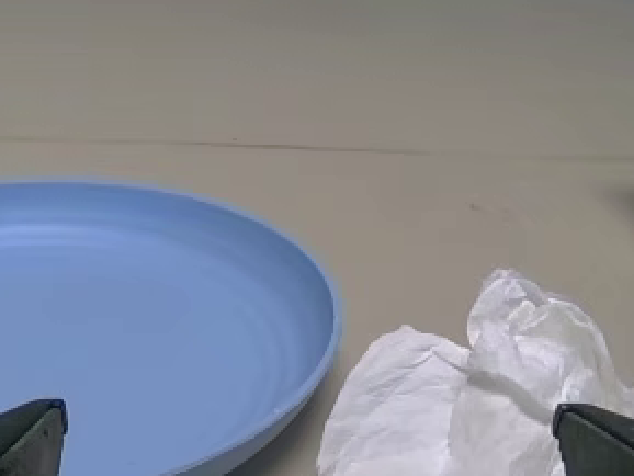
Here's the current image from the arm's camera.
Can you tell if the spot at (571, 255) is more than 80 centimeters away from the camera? no
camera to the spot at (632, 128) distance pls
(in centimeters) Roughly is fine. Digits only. 53
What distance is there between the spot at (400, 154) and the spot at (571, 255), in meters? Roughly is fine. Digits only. 0.13
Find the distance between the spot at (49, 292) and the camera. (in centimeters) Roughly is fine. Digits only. 28
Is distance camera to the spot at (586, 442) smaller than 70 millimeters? no
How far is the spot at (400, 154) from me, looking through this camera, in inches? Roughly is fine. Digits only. 18
